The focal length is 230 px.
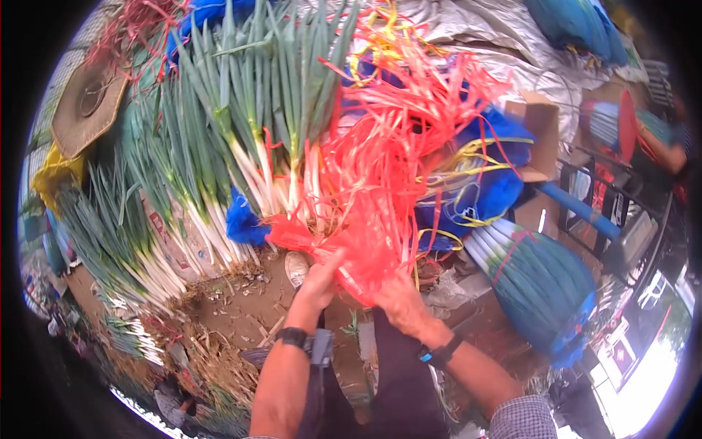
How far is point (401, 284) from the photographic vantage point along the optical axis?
0.461m

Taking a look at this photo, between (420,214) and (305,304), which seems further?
(420,214)

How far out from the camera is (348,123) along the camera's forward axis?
2.199 ft

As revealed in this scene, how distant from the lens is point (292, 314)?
15.09 inches

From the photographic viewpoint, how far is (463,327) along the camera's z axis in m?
1.302

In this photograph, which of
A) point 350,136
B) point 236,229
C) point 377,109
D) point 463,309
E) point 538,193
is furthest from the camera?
point 463,309

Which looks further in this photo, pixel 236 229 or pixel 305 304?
pixel 236 229

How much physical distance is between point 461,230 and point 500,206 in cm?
17.9

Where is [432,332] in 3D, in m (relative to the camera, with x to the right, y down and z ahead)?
(0.137, 0.204, 0.386)

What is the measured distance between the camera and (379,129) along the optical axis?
0.549 meters

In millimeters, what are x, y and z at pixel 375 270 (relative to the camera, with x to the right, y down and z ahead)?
(31, 97, 493)

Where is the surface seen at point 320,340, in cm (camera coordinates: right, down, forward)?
(-7.0, 19.7, 35.0)

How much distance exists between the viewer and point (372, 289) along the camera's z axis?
506mm

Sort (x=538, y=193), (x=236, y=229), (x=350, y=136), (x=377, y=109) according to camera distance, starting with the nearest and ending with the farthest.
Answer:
(x=377, y=109)
(x=350, y=136)
(x=236, y=229)
(x=538, y=193)

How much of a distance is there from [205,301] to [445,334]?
1.225 m

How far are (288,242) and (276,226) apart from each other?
0.044m

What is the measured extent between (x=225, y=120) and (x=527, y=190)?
1170mm

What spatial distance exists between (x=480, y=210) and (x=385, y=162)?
391mm

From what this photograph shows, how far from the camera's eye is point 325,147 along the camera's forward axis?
2.147 ft

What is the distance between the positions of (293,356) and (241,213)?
0.529m

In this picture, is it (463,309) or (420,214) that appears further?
(463,309)

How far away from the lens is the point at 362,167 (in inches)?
22.48

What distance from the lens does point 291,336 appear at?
0.349 metres
